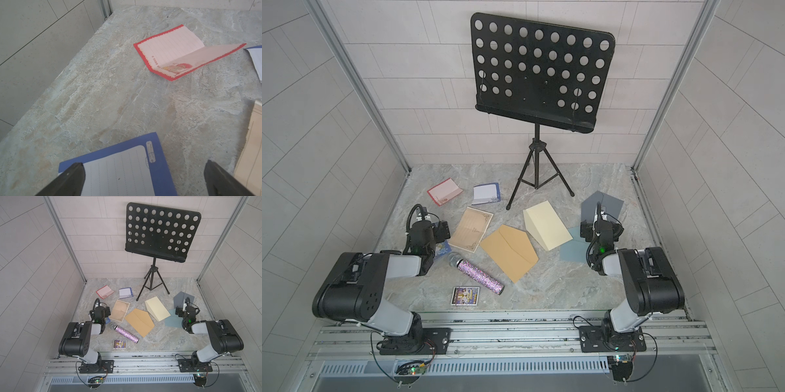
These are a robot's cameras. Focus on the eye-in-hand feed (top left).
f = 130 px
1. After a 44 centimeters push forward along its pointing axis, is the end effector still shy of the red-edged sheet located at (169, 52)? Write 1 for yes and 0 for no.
0
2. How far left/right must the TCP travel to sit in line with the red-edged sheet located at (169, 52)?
Right by 47 millimeters
